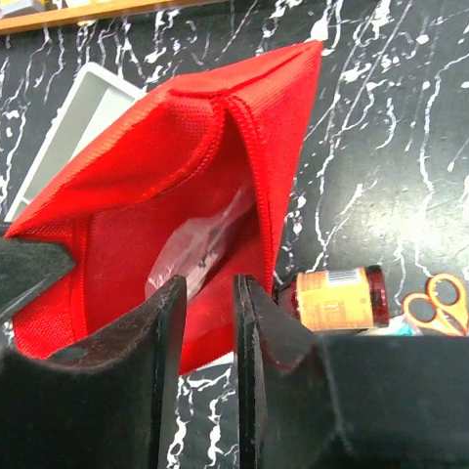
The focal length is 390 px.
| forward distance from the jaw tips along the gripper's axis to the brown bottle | 51 mm. |
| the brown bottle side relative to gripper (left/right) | Right. |
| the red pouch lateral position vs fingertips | 10 mm to the left. |
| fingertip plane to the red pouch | 12 mm. |
